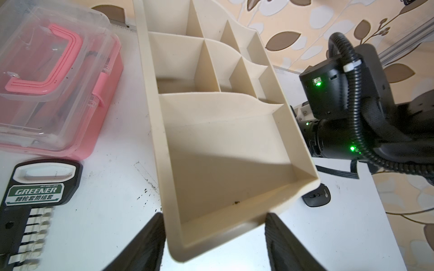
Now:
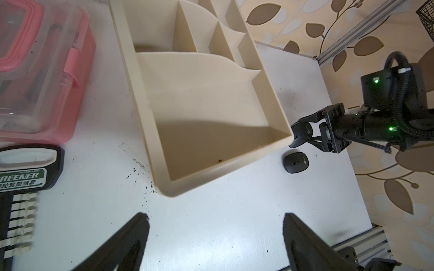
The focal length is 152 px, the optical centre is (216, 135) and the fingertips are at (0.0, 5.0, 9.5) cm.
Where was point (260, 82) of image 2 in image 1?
[281, 117]
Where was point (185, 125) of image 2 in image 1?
[202, 160]
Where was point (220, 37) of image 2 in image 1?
[242, 70]
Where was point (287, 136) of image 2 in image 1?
[314, 179]
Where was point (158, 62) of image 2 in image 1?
[179, 100]
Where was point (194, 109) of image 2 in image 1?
[211, 143]
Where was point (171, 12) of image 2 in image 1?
[196, 50]
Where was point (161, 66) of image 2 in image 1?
[181, 103]
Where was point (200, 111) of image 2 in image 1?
[217, 145]
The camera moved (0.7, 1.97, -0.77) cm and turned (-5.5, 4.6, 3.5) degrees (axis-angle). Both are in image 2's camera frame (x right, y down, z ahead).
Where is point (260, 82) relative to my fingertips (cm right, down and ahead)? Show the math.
In image 1: (281, 117)
Lens distortion: small, but non-square pixels can throw off triangulation
Estimated depth ≈ 20.1 cm
Right of the camera ≈ 5.8 cm
Down from the camera ≈ -6.5 cm
Offset = (right, down, depth) − fingertips = (5.8, -6.5, 20.1) − (0.0, 5.0, 9.5) = (5.8, -11.5, 10.6) cm
Between the fingers? no
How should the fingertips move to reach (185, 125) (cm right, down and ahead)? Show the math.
In image 1: (202, 160)
Lens distortion: small, but non-square pixels can throw off triangulation
Estimated depth ≈ 16.4 cm
Right of the camera = (x − centre x) × depth / focal length = (185 − 216) × 16.4 / 152 = -3.3 cm
Down from the camera = (y − centre y) × depth / focal length = (125 − 135) × 16.4 / 152 = -1.1 cm
Offset = (right, down, depth) − fingertips = (-3.3, -1.1, 16.4) − (0.0, 5.0, 9.5) = (-3.3, -6.1, 6.9) cm
Between the fingers? no
